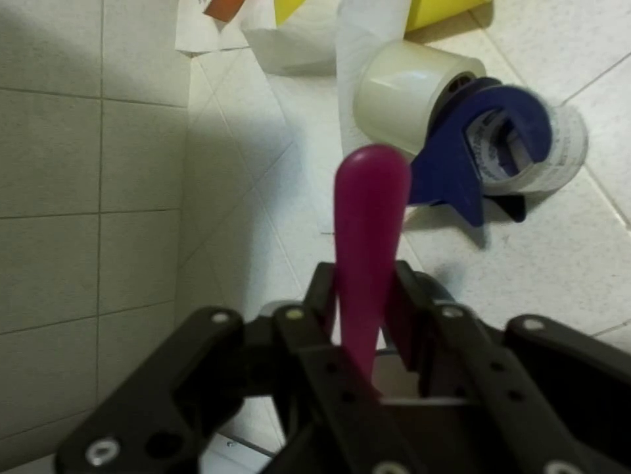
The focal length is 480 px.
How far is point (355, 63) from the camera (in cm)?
26.9
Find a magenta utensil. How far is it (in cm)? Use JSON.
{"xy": [373, 198], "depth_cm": 13.9}
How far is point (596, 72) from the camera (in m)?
0.237
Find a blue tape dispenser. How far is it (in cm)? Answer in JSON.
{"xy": [451, 164], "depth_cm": 23.7}
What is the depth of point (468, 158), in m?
0.231
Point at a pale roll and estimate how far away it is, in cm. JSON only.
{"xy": [395, 96], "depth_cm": 26.3}
